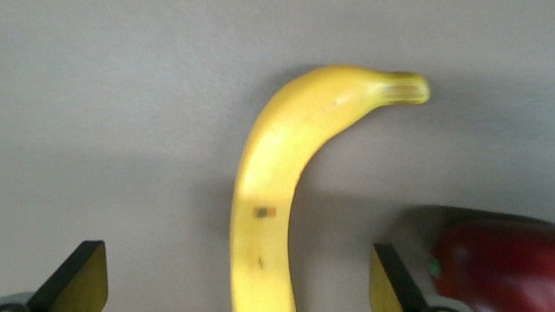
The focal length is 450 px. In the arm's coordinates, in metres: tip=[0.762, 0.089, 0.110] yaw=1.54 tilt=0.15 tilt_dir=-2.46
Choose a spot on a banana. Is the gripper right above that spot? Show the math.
Banana: at (268, 208)
Spot straight below the gripper: (260, 218)
Offset right in the picture ≈ 0.005 m
Offset up in the picture ≈ 0.005 m
Picture right, in the arm's axes = (cos(yaw), sin(yaw)) = (cos(1.54), sin(1.54)) = (0.031, 1.000)
Picture up, in the arm's axes = (-sin(yaw), cos(yaw)) = (-1.000, 0.031)
Move = offset right · picture right + offset up · picture up = 0.005 · (0.031, 1.000) + 0.005 · (-1.000, 0.031) = (-0.005, 0.005) m
Target = tip + move = (0.762, 0.089) + (-0.005, 0.005) = (0.757, 0.094) m
Length of the move = √((-0.005)² + 0.005²) = 0.007 m
Lined up (within 0.02 m)? 0.007 < 0.02, so yes
